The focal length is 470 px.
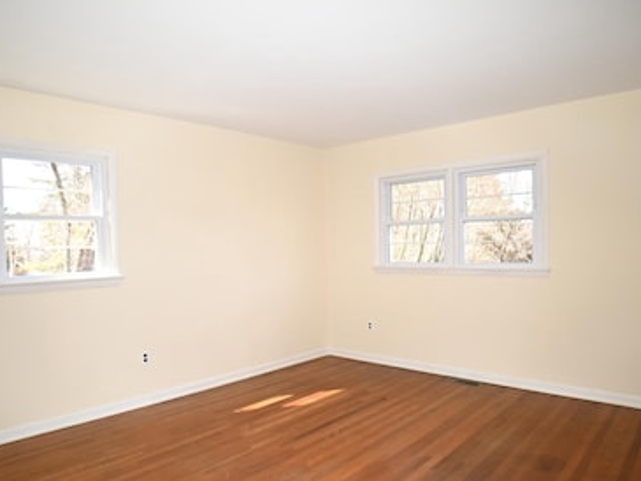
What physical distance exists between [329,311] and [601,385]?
121 inches

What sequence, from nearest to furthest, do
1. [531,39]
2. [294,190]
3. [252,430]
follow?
1. [531,39]
2. [252,430]
3. [294,190]

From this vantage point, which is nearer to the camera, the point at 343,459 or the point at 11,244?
the point at 343,459

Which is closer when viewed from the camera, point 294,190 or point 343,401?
point 343,401

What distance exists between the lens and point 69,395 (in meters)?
3.61

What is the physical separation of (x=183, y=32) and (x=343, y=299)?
12.7 feet

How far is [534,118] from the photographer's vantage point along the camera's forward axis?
4.35m

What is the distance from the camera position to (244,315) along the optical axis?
195 inches

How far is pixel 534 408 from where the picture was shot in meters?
3.82

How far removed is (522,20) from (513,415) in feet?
9.24

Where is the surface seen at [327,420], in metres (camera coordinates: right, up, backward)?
(0.05, -1.43, -3.60)

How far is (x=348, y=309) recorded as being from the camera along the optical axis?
5.78 metres

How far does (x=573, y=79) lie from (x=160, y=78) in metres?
3.01

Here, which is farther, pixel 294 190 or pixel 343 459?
pixel 294 190

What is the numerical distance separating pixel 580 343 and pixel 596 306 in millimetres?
351

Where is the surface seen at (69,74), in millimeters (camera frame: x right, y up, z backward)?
(-1716, 1121, -3223)

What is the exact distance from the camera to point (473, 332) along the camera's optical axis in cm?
469

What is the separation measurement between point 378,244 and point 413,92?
7.00 feet

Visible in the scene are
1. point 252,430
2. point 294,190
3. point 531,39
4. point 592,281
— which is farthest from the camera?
point 294,190

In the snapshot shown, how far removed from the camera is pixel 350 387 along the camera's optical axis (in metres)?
4.48

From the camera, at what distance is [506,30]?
2726 millimetres

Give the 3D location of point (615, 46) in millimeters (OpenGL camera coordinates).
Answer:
(1816, 1184, -2998)

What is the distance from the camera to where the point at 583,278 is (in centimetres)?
408
